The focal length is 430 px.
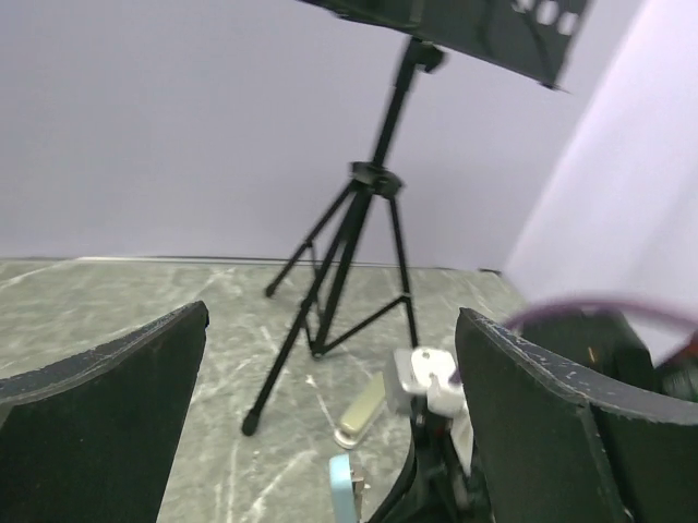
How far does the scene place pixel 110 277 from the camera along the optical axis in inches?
25.88

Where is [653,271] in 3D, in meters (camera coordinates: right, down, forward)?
(0.574, 0.014, 0.791)

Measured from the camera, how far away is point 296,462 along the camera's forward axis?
1.551 ft

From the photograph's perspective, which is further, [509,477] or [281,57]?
[281,57]

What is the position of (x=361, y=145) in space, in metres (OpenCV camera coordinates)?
(0.025, -0.213, 0.766)

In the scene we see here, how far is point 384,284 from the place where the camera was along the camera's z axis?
0.87 m

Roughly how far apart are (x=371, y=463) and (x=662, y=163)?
754mm

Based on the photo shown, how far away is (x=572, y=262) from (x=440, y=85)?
0.49 metres

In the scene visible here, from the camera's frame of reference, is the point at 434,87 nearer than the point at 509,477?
No

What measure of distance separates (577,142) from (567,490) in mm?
1027

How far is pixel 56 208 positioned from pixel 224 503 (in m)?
0.51

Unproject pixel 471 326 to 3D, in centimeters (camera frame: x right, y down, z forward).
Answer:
(3.7, 1.9, 12.8)

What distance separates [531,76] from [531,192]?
23.85 inches

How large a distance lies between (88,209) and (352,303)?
1.502 feet

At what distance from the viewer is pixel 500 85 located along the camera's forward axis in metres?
0.81

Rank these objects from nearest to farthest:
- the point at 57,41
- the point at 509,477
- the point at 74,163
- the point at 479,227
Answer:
the point at 509,477 → the point at 57,41 → the point at 74,163 → the point at 479,227

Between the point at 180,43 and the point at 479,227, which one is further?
the point at 479,227

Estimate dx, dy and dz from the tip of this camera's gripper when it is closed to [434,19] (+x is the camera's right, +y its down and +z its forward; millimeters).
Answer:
(76, -216, 193)

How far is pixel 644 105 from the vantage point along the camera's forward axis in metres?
0.81

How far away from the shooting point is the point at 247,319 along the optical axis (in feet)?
2.17

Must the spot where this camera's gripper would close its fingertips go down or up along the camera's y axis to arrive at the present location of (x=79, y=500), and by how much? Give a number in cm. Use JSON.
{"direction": "down", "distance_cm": 2.7}

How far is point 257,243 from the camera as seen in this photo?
801 millimetres

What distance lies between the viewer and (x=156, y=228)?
2.346 feet

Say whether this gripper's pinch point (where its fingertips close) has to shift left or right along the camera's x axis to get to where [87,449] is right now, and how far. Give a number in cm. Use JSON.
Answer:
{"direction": "left", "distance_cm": 4.5}

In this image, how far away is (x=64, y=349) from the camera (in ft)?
1.70

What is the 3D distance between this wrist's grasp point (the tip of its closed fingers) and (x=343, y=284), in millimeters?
414

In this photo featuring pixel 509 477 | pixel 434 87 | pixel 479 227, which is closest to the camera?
pixel 509 477
